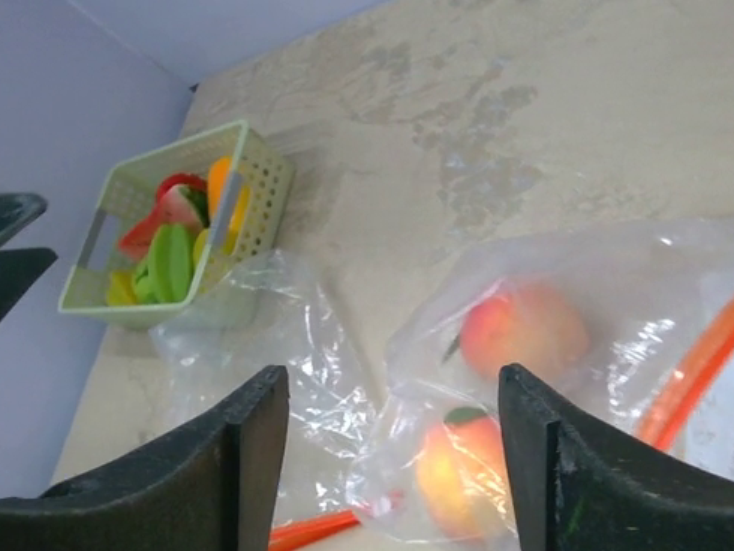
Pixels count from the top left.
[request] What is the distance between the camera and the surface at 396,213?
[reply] Around 544 mm.
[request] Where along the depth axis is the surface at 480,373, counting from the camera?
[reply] Around 357 mm.
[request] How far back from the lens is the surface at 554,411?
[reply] Around 106 mm.
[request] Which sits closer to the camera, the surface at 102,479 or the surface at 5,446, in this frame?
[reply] The surface at 102,479.
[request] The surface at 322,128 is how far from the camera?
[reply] Around 675 mm.
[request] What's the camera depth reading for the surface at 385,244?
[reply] Around 535 mm.
